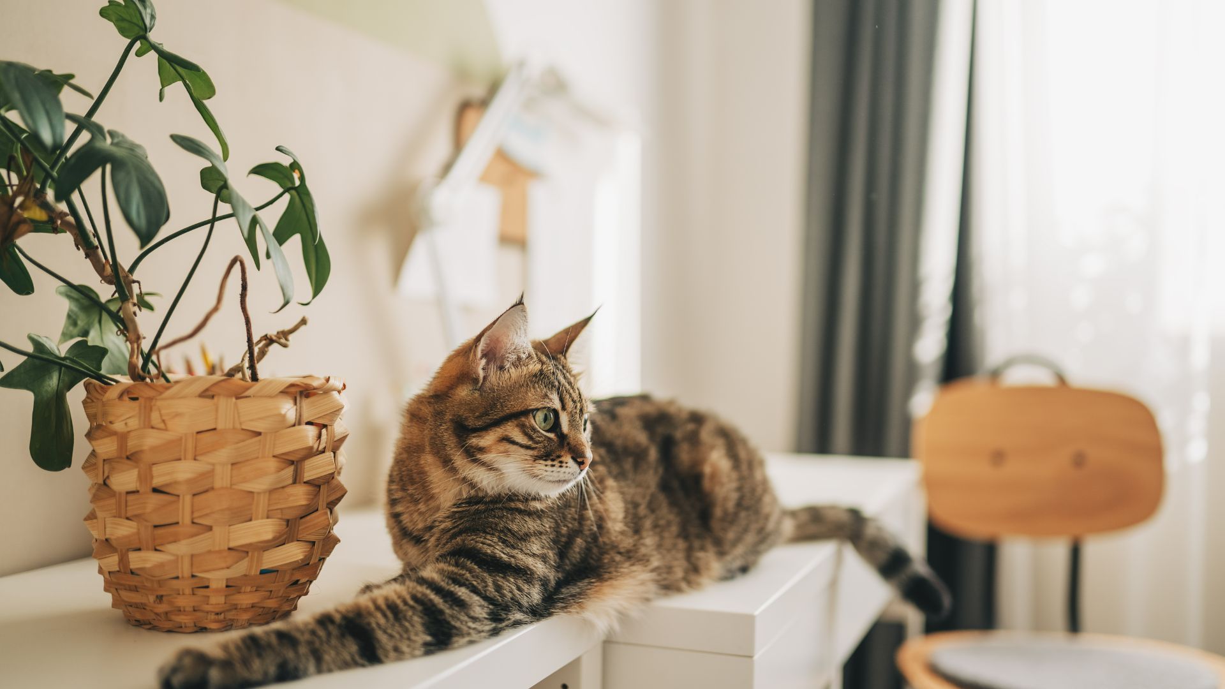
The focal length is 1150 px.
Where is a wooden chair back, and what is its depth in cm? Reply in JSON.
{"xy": [1037, 459], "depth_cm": 170.0}
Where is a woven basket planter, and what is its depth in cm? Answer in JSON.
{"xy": [214, 496], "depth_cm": 76.9}
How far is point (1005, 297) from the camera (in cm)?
207.9
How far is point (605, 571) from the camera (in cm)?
91.3
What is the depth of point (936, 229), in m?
2.128
